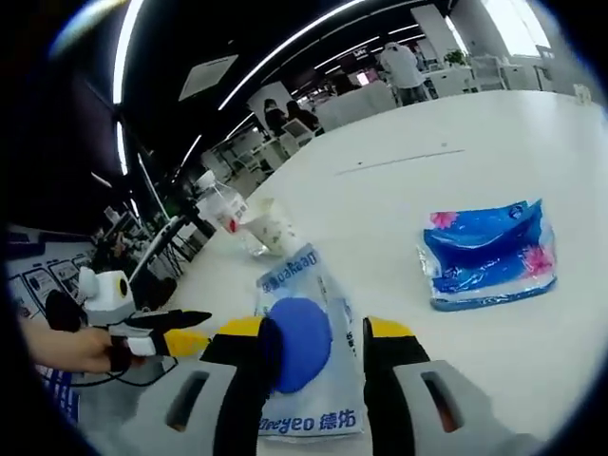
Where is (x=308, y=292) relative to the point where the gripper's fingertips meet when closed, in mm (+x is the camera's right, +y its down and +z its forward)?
(-17, 13, 90)

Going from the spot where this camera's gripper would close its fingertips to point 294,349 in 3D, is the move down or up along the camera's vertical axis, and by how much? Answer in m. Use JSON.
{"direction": "down", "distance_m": 0.057}

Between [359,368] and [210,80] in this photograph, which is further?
[210,80]

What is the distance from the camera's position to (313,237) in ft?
1.035

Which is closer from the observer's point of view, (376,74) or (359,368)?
(359,368)

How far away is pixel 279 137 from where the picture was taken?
3.243 meters

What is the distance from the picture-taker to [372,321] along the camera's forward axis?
98 mm

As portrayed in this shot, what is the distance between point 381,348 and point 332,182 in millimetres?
398

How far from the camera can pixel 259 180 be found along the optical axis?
455.1cm

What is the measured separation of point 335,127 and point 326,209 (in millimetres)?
880

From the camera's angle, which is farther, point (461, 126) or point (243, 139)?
point (243, 139)

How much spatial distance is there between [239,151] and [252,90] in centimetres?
174.5

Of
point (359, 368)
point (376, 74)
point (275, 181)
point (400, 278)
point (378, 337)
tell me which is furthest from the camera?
point (376, 74)

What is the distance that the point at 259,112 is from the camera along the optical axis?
449.5cm

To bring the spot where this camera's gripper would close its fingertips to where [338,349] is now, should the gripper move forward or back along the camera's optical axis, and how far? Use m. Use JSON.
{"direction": "forward", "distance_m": 0.019}

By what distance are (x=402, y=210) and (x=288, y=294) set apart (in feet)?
0.603

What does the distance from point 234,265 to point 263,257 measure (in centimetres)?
9.1

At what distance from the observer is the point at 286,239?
1.007 feet

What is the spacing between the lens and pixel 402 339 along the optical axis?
0.258 feet

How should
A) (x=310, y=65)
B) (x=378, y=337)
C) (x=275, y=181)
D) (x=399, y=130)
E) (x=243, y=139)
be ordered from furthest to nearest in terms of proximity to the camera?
1. (x=243, y=139)
2. (x=310, y=65)
3. (x=275, y=181)
4. (x=399, y=130)
5. (x=378, y=337)

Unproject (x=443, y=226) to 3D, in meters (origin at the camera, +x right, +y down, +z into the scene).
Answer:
(0.136, -0.005, 0.178)

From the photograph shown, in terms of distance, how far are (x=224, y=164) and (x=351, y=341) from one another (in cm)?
556.2

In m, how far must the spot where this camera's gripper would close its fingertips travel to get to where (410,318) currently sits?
0.075

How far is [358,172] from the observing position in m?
0.411

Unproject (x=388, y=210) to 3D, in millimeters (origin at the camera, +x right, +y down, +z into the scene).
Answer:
(105, -29, 265)

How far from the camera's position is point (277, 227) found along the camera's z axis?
29.3 centimetres

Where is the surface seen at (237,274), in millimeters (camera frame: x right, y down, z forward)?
(-145, 82, 355)
